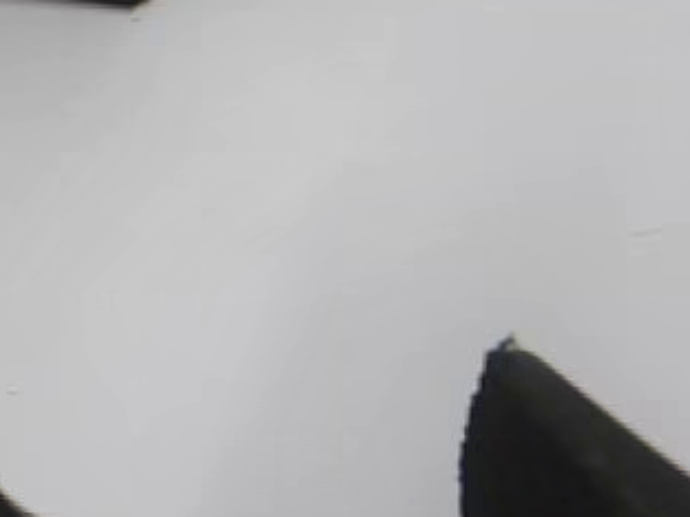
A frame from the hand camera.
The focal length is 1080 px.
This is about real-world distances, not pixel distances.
(1) What distance separates the spot at x=339, y=292 from the spot at x=412, y=473? No need to be exact.
Solution: 3 inches
(2) Camera-to-spot at x=341, y=69 range? No need to be exact.
Solution: 18 inches
(3) Does the spot at x=273, y=104 appear deeper in the image than the spot at x=239, y=509? Return a boolean.
Solution: True
(4) In this picture, how far from the camera is the spot at x=105, y=334? No need to be exact.
Solution: 15 inches
(5) For this image, determine the depth of the spot at x=339, y=292. No need to be exact.
Solution: 16 inches
(6) Is it more than 30 inches from the camera to the spot at x=346, y=149? Return a boolean.
Solution: False
(7) The spot at x=412, y=473 — depth? No need to be exact.
Solution: 15 inches
